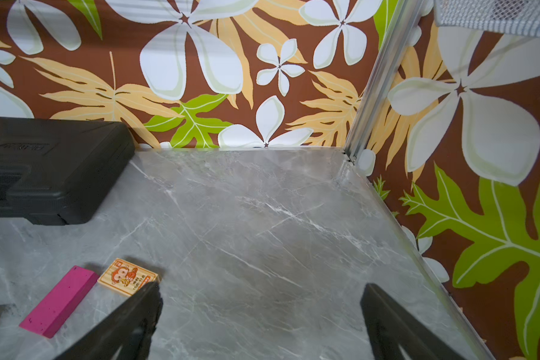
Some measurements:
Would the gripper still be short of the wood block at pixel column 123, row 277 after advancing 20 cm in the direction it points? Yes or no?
no

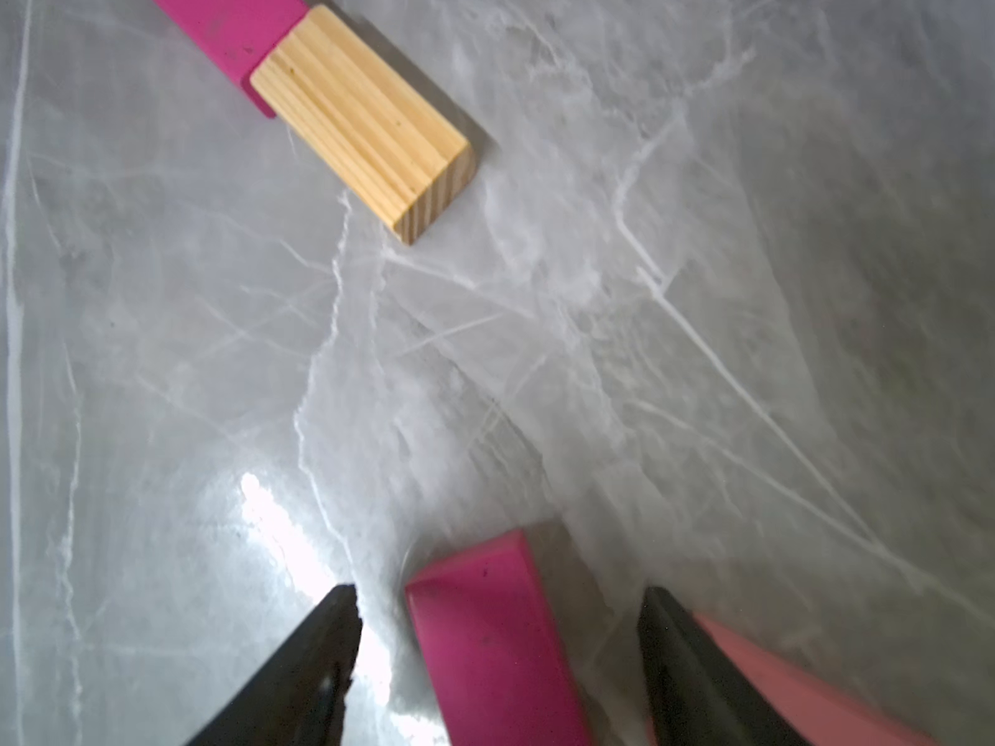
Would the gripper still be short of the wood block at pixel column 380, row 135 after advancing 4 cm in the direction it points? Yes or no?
yes

